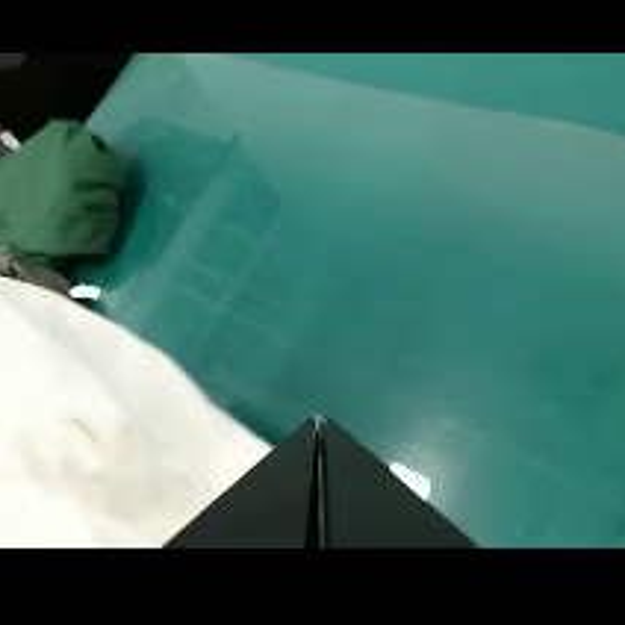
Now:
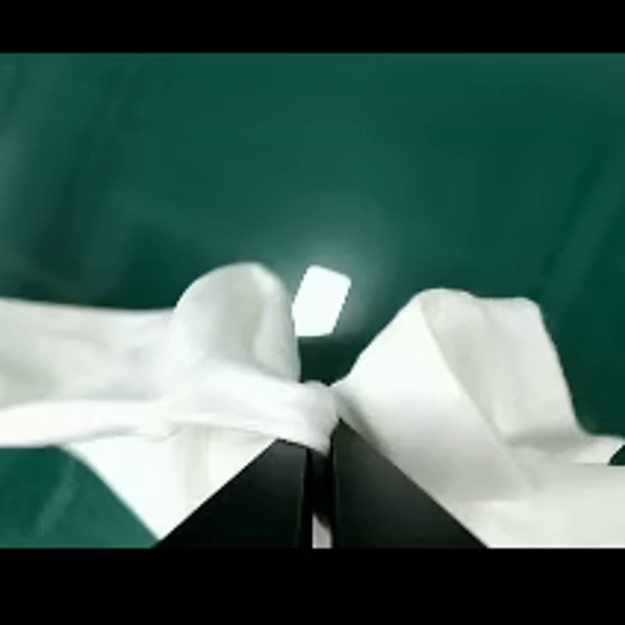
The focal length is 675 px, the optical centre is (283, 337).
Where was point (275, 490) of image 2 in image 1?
on the gripper
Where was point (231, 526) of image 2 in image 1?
on the gripper
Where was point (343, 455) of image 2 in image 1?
on the gripper
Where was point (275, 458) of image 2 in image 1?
on the gripper
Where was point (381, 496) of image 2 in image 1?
on the gripper
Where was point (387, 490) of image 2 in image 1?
on the gripper
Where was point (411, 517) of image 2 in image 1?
on the gripper
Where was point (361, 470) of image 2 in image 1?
on the gripper
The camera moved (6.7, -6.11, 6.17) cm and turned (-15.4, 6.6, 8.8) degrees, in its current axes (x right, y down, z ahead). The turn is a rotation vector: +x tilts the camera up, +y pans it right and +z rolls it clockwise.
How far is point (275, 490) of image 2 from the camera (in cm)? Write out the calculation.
Same point in image 1: it moves with the camera, so can't triangulate
Depth by eye ≈ 12.3 cm
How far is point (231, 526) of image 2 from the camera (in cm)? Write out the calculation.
Same point in image 1: it moves with the camera, so can't triangulate
Depth by eye ≈ 11.0 cm
